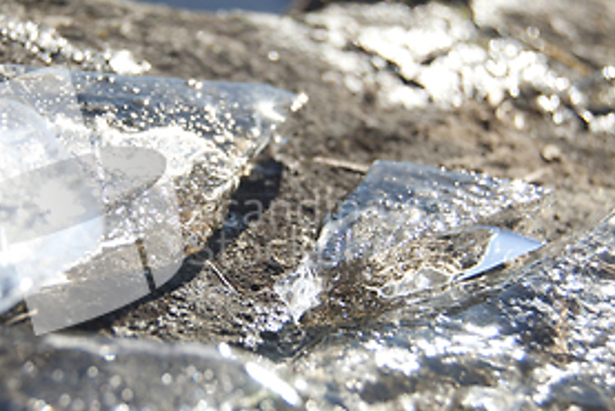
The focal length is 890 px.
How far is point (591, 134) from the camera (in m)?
0.44
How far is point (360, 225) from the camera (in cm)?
33.0
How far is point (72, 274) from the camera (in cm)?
28.2
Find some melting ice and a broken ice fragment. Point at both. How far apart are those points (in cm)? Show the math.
Melting ice: at (411, 236), depth ≈ 32.6 cm
Broken ice fragment: at (136, 167), depth ≈ 31.7 cm
Gap in the image plane ≈ 10.3 cm
Depth gap = 32.6 - 31.7 = 0.9 cm
Straight-line distance = √(gap in the image plane² + depth gap²) = √(10.3² + 0.9²) = 10.3 cm
